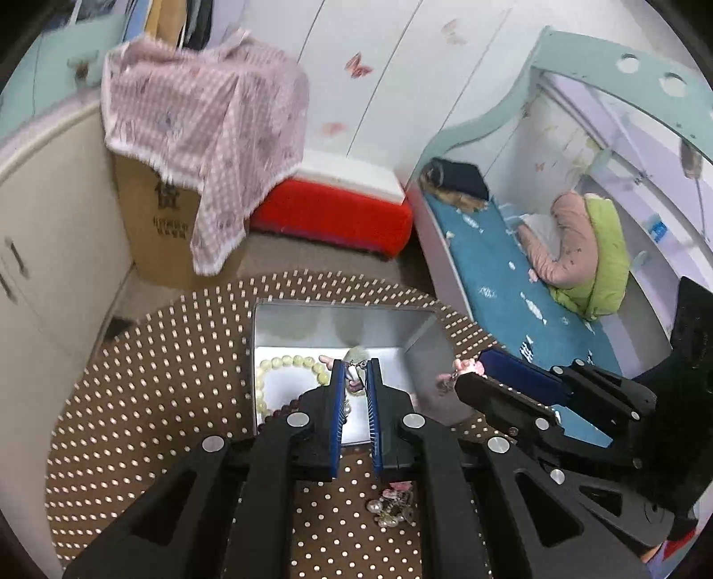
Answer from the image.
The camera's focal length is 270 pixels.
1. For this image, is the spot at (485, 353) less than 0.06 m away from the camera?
No.
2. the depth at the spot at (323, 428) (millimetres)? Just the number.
79
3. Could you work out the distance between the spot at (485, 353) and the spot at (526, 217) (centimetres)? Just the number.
149.9
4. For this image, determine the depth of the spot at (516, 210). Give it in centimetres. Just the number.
144.4
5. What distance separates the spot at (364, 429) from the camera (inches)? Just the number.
8.1
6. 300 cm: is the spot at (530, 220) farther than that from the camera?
No.
